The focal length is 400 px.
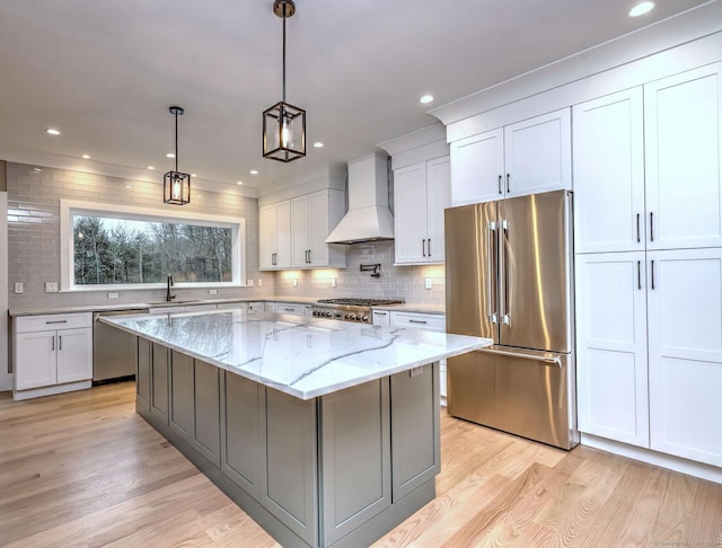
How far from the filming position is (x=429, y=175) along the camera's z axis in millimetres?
3920

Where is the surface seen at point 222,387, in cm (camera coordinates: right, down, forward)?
(-77, 63, 221)

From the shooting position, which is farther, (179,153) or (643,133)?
(179,153)

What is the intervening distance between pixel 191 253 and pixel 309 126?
309cm

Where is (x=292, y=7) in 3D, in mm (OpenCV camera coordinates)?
(-346, -1351, 2008)

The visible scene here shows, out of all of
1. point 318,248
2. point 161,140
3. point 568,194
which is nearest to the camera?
point 568,194

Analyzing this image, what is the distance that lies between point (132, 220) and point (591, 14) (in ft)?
17.6

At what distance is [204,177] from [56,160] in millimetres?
1634

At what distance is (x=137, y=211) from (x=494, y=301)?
4613 millimetres

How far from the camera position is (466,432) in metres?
2.99

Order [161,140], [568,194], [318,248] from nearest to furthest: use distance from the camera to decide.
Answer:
[568,194] → [161,140] → [318,248]

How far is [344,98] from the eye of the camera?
316 cm

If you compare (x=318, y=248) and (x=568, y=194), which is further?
(x=318, y=248)

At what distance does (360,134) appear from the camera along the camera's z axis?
397 centimetres

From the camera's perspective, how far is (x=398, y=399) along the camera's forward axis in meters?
1.92

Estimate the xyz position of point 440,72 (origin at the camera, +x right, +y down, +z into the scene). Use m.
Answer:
(0.55, -1.40, 2.76)

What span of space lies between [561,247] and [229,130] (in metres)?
3.04

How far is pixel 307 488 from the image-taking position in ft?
5.29

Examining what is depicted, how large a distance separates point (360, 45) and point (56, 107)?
8.42 feet

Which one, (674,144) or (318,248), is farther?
(318,248)

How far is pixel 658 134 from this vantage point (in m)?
2.38

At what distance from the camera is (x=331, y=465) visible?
1611 mm

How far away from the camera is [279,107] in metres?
1.91
